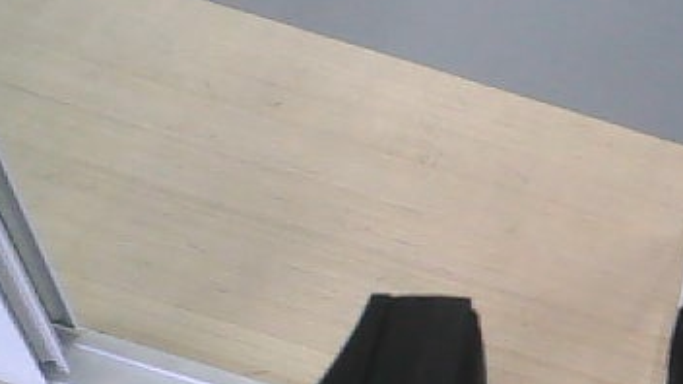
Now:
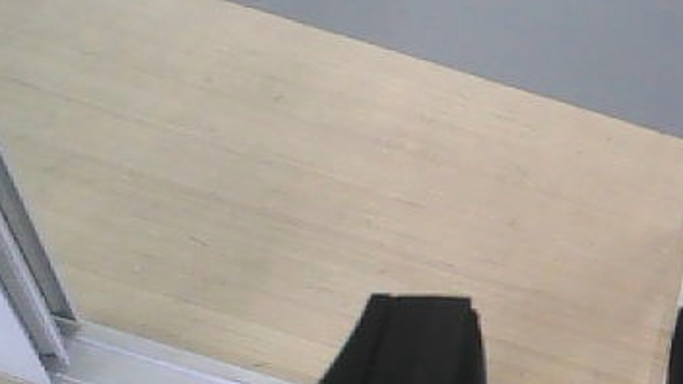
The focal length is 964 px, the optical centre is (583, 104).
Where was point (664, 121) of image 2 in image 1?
[664, 126]
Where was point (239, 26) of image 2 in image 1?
[238, 32]
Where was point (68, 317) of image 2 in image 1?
[68, 325]
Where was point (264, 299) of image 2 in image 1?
[263, 306]
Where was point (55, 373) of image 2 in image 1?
[54, 381]
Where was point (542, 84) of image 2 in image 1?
[541, 90]
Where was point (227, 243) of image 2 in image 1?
[226, 250]
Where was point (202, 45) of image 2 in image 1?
[201, 51]
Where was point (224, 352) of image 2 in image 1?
[222, 359]
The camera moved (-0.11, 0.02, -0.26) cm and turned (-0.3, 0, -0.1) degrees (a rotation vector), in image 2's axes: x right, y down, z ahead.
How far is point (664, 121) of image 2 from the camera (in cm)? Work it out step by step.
Match in image 1: (664, 126)
Lens distortion: small
Corrected for the turn = (664, 126) rotated by (0.3, 0, 0.1) degrees = (664, 121)
Parallax in x = 664 - 664 = 0 px, too small to triangulate
Depth by eye ≈ 144.6 cm
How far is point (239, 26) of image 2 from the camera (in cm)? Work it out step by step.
Match in image 1: (238, 32)
Lens distortion: small
Corrected for the turn = (238, 32) rotated by (0.3, 0, 0.1) degrees = (238, 26)
Parallax in x = 238 - 239 = -1 px, too small to triangulate
Depth by eye ≈ 138.8 cm
